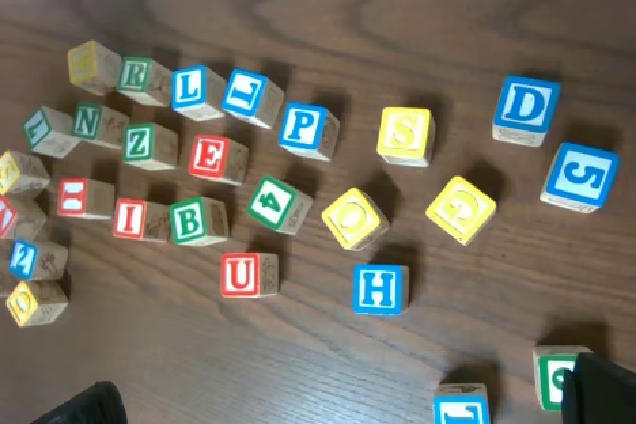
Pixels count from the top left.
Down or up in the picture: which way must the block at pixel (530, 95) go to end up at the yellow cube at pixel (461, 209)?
down
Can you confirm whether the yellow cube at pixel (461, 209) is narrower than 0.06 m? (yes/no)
yes
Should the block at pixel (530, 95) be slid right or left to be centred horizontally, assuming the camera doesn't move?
left
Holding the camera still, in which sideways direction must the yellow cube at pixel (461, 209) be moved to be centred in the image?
left
